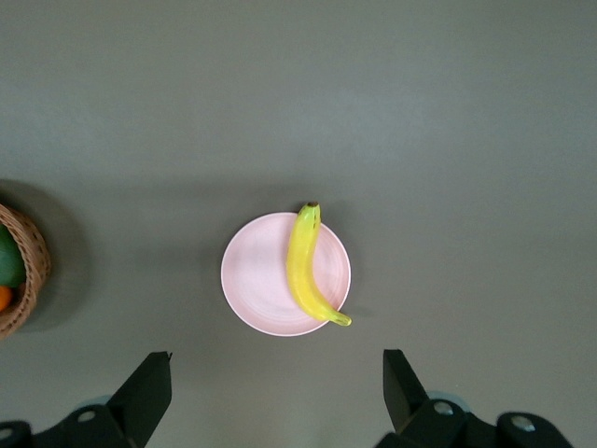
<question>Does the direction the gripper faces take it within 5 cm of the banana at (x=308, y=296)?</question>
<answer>No</answer>
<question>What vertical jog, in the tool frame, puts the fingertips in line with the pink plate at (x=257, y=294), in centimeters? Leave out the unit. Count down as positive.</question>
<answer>9.7</answer>
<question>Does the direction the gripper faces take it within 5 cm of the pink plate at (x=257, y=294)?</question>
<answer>No</answer>
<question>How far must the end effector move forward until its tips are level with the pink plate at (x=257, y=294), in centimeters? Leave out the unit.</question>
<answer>40.4</answer>
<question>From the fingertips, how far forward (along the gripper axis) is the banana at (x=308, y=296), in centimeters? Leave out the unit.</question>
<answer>37.4</answer>
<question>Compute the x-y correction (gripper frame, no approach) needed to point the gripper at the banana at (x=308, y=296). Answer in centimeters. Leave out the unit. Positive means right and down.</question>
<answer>2.6, 9.1</answer>
